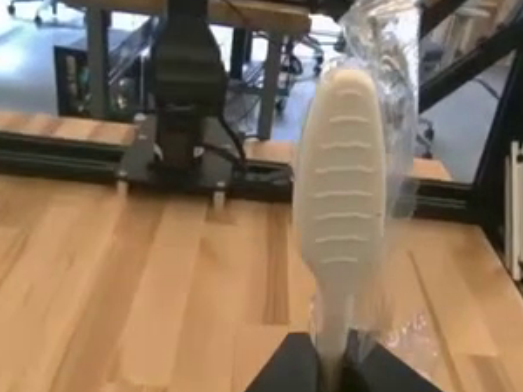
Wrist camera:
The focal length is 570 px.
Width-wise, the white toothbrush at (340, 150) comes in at 0.5 inches.
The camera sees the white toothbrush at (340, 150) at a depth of 3.0 inches.
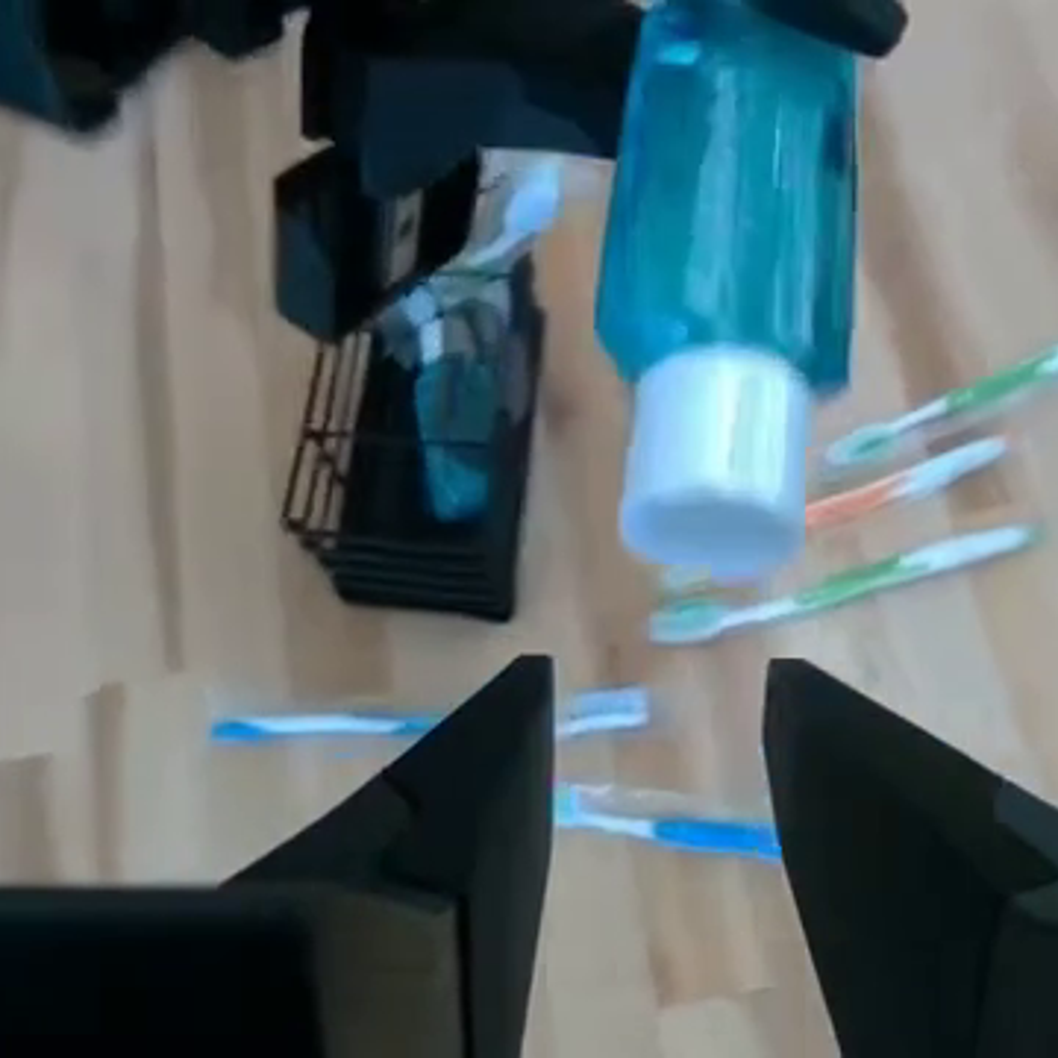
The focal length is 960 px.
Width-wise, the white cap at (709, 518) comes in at 0.8 inches.
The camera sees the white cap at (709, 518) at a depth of 4.3 inches.
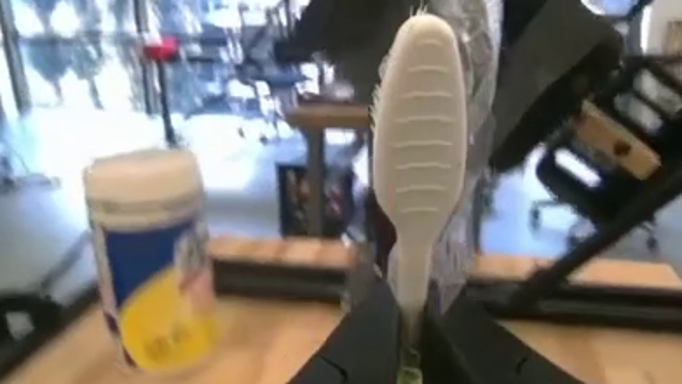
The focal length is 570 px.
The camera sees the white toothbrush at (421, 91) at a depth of 3.4 inches.
